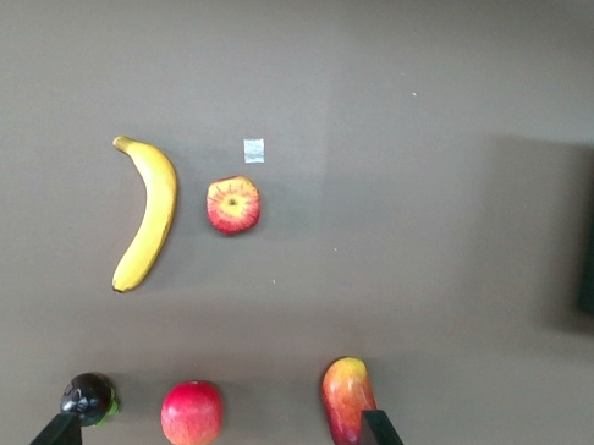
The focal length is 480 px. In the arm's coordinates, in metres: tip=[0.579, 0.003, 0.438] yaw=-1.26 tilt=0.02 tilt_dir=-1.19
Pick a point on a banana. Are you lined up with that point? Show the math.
Banana: at (157, 170)
Spot straight below the gripper: (240, 262)
Gap right in the picture ≈ -0.098 m
Gap up in the picture ≈ 0.117 m
Picture right, in the arm's axes = (cos(yaw), sin(yaw)) = (cos(-1.26), sin(-1.26)) = (0.306, -0.952)
Picture up, in the arm's axes = (-sin(yaw), cos(yaw)) = (0.952, 0.306)
Move = gap right × picture right + gap up × picture up = -0.098 × (0.306, -0.952) + 0.117 × (0.952, 0.306) = (0.081, 0.129) m
Target = tip + move = (0.579, 0.003) + (0.081, 0.129) = (0.660, 0.132) m
Distance to move = √(0.081² + 0.129²) = 0.152 m
Lined up (within 0.02 m)? 0.152 ≥ 0.02, so no
